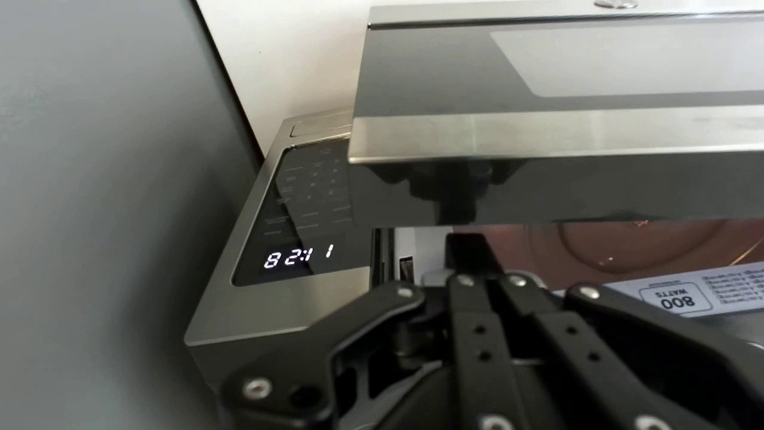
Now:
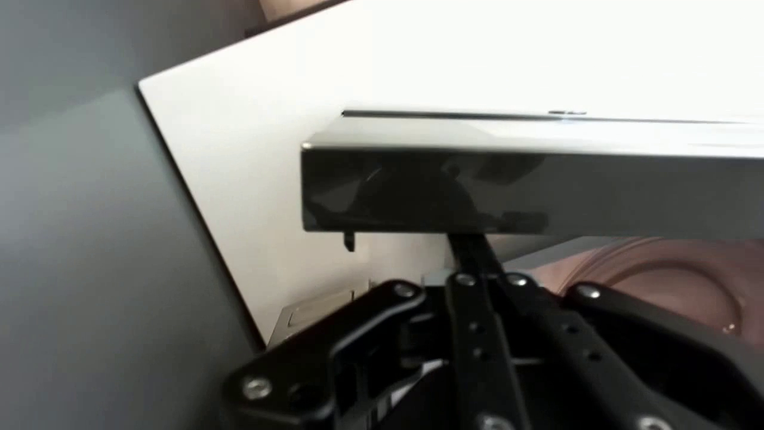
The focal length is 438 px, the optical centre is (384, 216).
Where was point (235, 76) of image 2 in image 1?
out of view
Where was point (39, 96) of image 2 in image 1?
out of view
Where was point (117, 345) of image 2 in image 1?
[106, 129]
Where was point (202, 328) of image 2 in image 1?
[195, 132]
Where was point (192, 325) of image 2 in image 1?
[185, 127]
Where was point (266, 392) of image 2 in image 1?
on the gripper
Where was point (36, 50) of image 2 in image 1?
out of view
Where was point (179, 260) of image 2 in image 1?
[168, 52]
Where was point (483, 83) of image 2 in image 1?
out of view
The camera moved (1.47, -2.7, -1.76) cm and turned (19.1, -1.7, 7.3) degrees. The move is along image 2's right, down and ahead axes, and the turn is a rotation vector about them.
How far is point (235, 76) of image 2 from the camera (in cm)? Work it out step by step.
Match in image 1: out of view, so can't triangulate
Estimated depth ≈ 41.9 cm
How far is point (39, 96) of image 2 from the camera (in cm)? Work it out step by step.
Match in image 1: out of view, so can't triangulate
Estimated depth ≈ 29.9 cm
